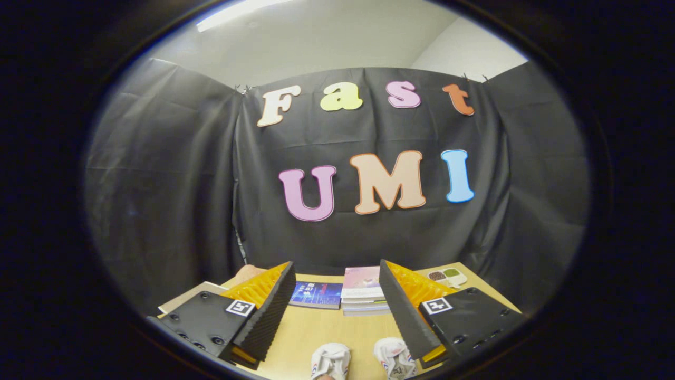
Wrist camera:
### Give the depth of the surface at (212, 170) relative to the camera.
762mm

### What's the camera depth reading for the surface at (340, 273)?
865mm

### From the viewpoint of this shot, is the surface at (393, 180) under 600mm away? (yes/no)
no

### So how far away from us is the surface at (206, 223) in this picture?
729mm

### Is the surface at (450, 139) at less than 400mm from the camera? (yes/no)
no

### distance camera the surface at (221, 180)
825mm

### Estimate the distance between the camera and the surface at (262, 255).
887mm

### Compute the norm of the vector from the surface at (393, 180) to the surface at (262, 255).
870mm

